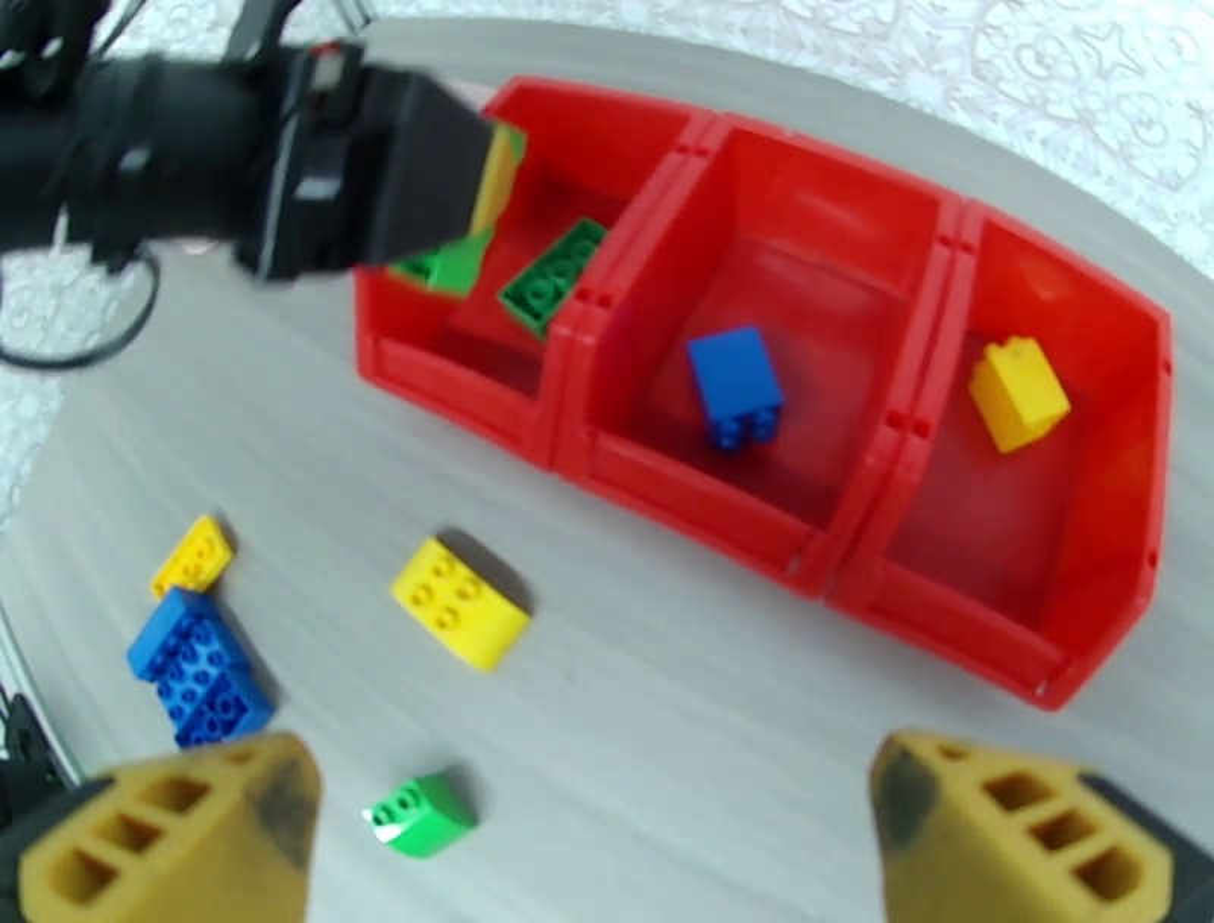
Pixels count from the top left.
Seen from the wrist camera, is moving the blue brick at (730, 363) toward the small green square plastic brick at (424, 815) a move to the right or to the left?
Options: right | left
left
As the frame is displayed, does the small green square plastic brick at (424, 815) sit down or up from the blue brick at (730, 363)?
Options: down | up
down
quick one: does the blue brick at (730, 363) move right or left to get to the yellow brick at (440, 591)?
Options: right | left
left
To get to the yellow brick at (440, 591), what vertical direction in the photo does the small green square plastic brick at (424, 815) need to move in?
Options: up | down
up
